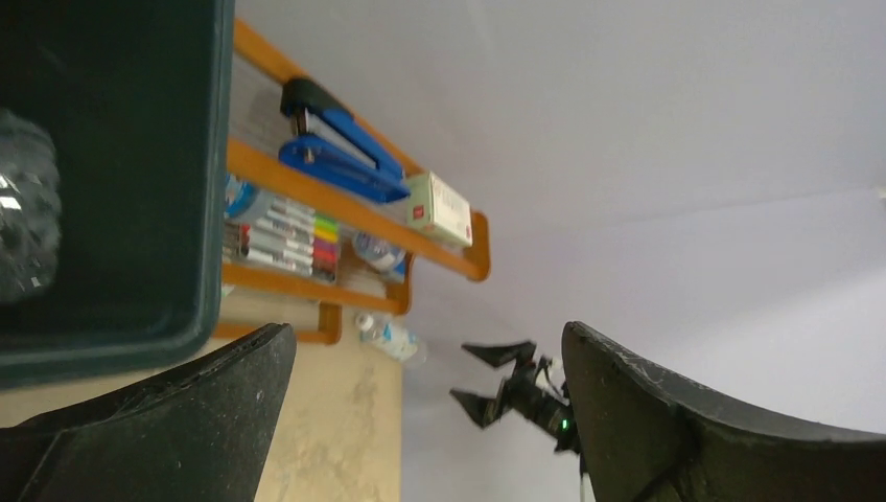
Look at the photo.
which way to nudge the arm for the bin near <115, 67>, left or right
left

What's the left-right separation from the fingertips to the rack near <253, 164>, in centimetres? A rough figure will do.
12 centimetres to the left

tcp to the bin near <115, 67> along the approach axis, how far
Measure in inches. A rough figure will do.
6 inches

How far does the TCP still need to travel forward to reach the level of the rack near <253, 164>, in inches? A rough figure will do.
6 inches

